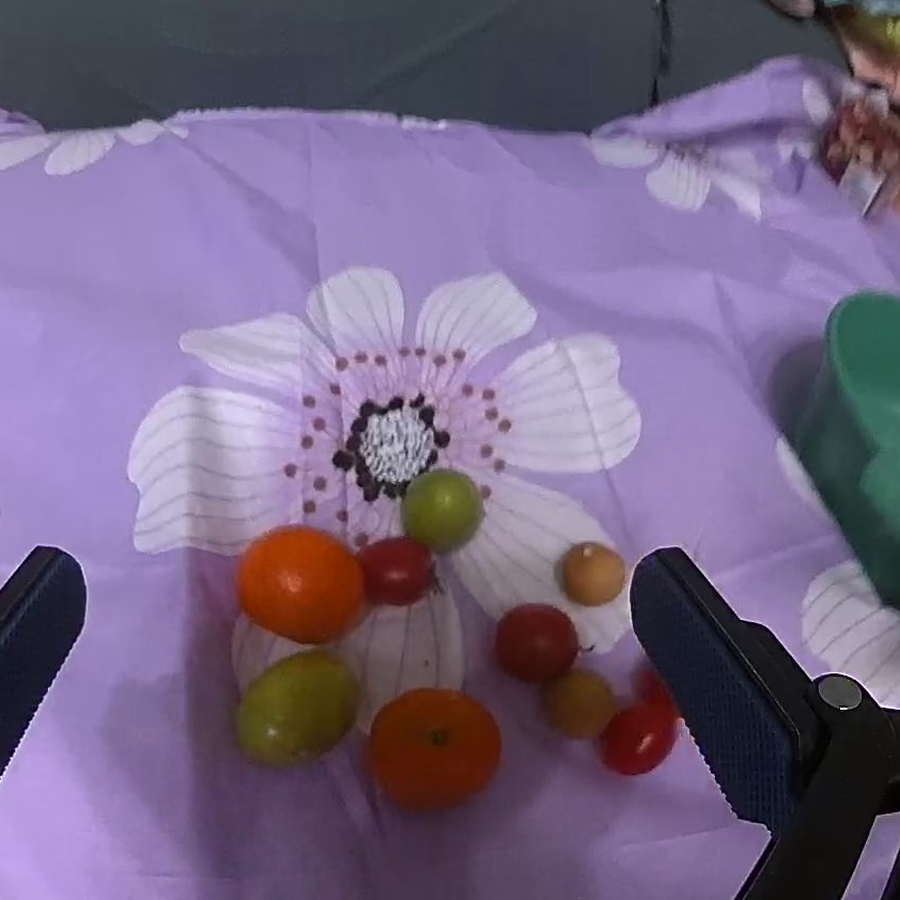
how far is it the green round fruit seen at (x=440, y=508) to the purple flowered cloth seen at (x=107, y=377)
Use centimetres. Around 17.4 cm
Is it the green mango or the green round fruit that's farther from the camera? The green round fruit
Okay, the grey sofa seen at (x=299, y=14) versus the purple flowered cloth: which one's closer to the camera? The purple flowered cloth
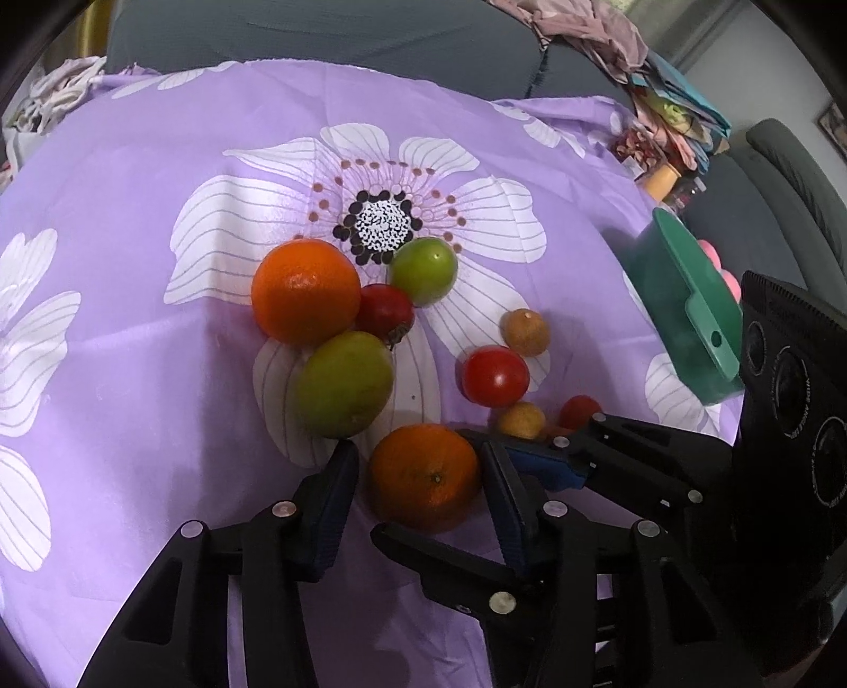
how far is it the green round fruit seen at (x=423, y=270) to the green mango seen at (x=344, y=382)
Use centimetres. Around 6.5 cm
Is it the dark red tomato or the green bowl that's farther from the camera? The green bowl
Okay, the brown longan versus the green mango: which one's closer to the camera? The green mango
